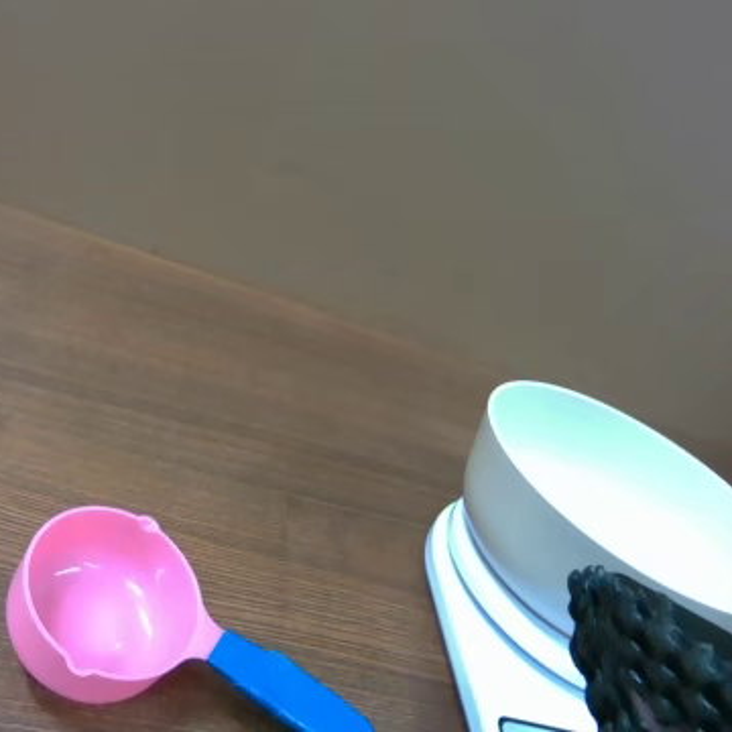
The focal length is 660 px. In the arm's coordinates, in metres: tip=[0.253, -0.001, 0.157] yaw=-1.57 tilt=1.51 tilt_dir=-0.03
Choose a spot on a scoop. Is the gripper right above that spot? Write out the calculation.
Scoop: pixel (108, 619)
Spot straight below the gripper: below the picture
Offset right in the picture ≈ -0.014 m
Offset up in the picture ≈ 0.117 m
Picture right, in the arm's axes = (cos(yaw), sin(yaw)) = (cos(-1.57), sin(-1.57)) = (0.001, -1.000)
Picture up, in the arm's axes = (-sin(yaw), cos(yaw)) = (1.000, 0.001)
Move = offset right * picture right + offset up * picture up = -0.014 * (0.001, -1.000) + 0.117 * (1.000, 0.001) = (0.117, 0.014) m
New position = tip + move = (0.253, -0.001) + (0.117, 0.014) = (0.370, 0.013) m
Length of the move = sqrt(0.117^2 + 0.014^2) = 0.118 m
Lined up (within 0.02 m)? 0.118 >= 0.02, so no
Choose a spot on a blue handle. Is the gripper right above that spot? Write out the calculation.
Blue handle: pixel (289, 692)
Spot straight below the gripper: below the picture
Offset right in the picture ≈ 0.062 m
Offset up in the picture ≈ 0.096 m
Picture right, in the arm's axes = (cos(yaw), sin(yaw)) = (cos(-1.57), sin(-1.57)) = (0.001, -1.000)
Picture up, in the arm's axes = (-sin(yaw), cos(yaw)) = (1.000, 0.001)
Move = offset right * picture right + offset up * picture up = 0.062 * (0.001, -1.000) + 0.096 * (1.000, 0.001) = (0.096, -0.062) m
New position = tip + move = (0.253, -0.001) + (0.096, -0.062) = (0.349, -0.063) m
Length of the move = sqrt(0.096^2 + (-0.062)^2) = 0.114 m
Lined up (within 0.02 m)? 0.114 >= 0.02, so no
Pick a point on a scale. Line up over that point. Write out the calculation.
Scale: pixel (519, 682)
Spot straight below the gripper: below the picture
Offset right in the picture ≈ 0.174 m
Offset up in the picture ≈ 0.124 m
Picture right, in the arm's axes = (cos(yaw), sin(yaw)) = (cos(-1.57), sin(-1.57)) = (0.001, -1.000)
Picture up, in the arm's axes = (-sin(yaw), cos(yaw)) = (1.000, 0.001)
Move = offset right * picture right + offset up * picture up = 0.174 * (0.001, -1.000) + 0.124 * (1.000, 0.001) = (0.124, -0.174) m
New position = tip + move = (0.253, -0.001) + (0.124, -0.174) = (0.377, -0.175) m
Length of the move = sqrt(0.124^2 + (-0.174)^2) = 0.214 m
Lined up before the move (within 0.02 m)? 0.214 >= 0.02, so no
